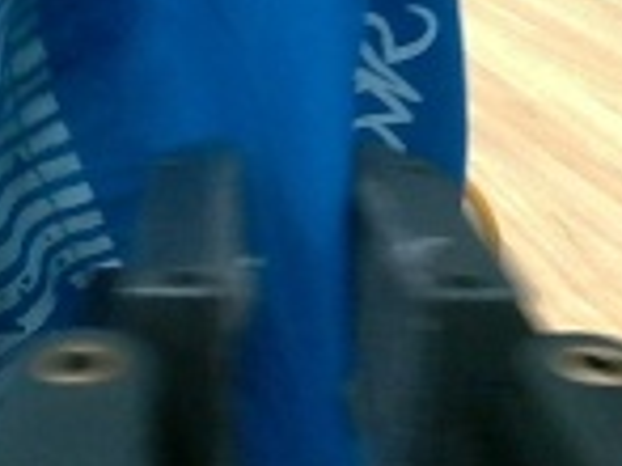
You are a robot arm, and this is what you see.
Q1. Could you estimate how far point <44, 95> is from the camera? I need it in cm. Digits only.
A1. 12.4

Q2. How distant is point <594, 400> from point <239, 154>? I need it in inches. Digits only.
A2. 1.8

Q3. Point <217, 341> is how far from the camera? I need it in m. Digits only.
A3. 0.076

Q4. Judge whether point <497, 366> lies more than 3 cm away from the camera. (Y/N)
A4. Y

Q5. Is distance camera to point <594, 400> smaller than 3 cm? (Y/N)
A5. N

